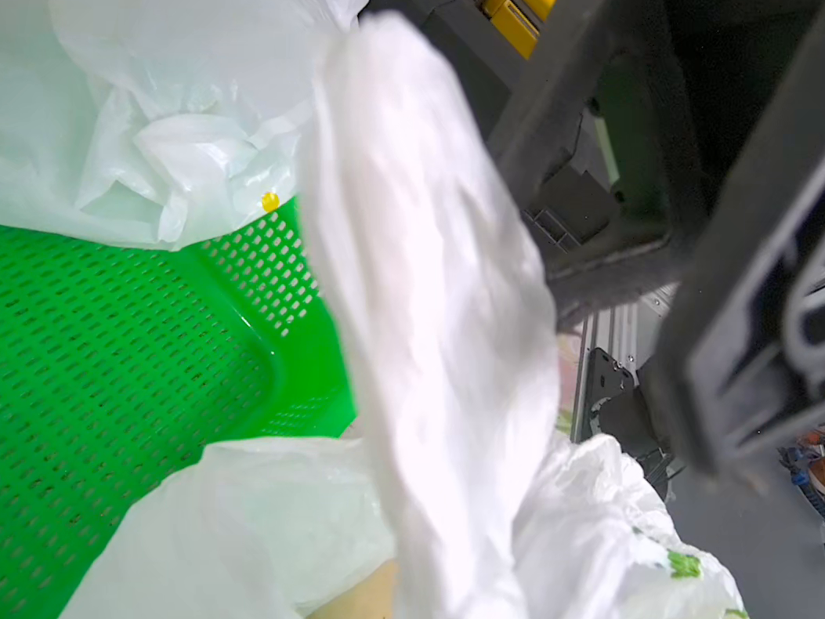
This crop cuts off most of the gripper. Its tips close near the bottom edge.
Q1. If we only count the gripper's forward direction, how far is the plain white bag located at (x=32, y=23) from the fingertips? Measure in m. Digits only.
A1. 0.221

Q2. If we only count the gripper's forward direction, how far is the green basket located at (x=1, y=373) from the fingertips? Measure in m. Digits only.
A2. 0.172

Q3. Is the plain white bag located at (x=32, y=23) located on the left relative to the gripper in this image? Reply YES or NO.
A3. YES.

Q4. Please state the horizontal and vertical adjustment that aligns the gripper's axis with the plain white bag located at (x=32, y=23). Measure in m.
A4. left by 0.219 and up by 0.080

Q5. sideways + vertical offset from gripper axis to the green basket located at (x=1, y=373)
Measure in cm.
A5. left by 26.0 and down by 7.8

